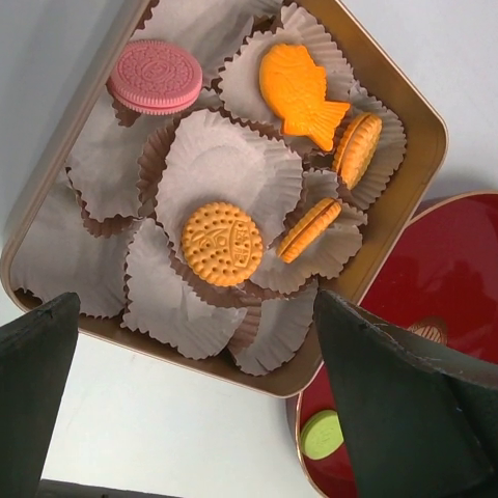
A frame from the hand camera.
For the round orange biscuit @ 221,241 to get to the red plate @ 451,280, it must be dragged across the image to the right.
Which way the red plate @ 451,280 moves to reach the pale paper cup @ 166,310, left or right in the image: left.
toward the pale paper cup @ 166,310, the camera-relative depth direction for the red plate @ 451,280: closer
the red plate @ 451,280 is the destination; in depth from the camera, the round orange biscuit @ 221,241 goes farther
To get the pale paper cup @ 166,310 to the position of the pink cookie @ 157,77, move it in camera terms 0.0 centimeters left, 11.4 centimeters up and 4.6 centimeters back.
